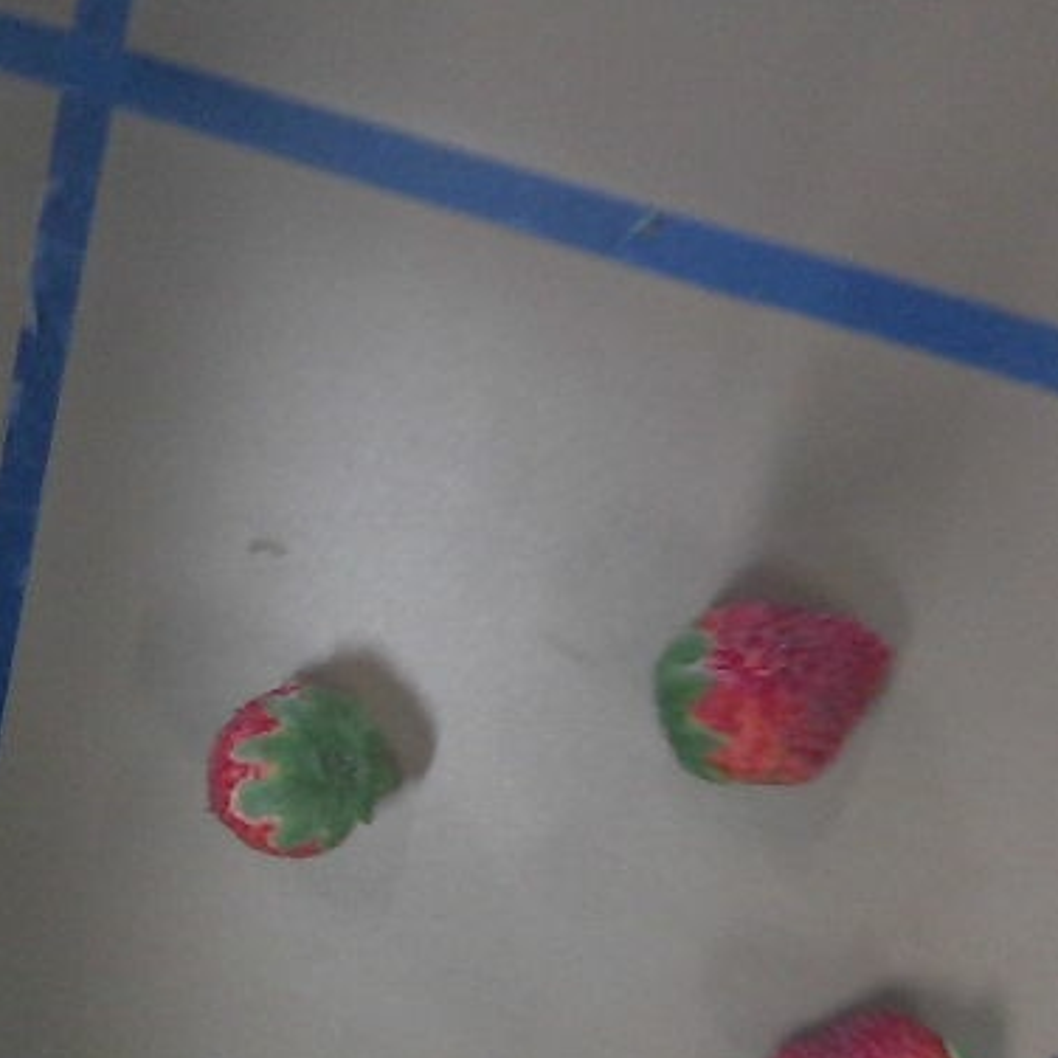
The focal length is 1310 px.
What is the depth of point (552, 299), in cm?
22.0
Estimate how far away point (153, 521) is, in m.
0.244
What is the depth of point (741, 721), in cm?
20.6
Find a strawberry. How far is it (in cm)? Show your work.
Location: (302, 763)
Endpoints: (228, 825), (363, 714)
Size in the image = sqrt((363 - 228)^2 + (825 - 714)^2) = 175 px
True size: about 3.0 cm
Depth = focal length * true size / size in the image = 1310 * 3.0 / 175 = 22.5 cm
